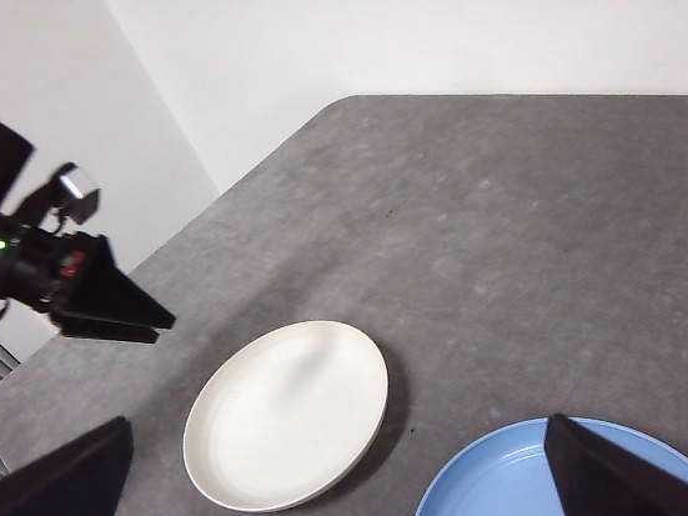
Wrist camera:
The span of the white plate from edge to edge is 19.9 cm.
